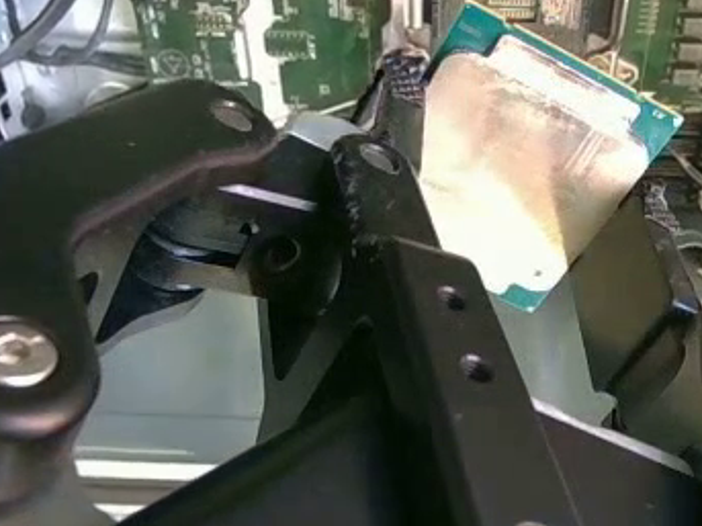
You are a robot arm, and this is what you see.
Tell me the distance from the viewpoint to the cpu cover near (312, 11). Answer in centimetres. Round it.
about 31 centimetres
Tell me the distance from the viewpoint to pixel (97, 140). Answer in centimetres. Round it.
about 9 centimetres
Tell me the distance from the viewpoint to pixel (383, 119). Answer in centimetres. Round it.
about 13 centimetres
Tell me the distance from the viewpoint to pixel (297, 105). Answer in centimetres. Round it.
about 33 centimetres
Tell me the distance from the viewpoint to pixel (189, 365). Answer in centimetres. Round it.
about 28 centimetres
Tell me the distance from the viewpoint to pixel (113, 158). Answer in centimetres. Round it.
about 9 centimetres
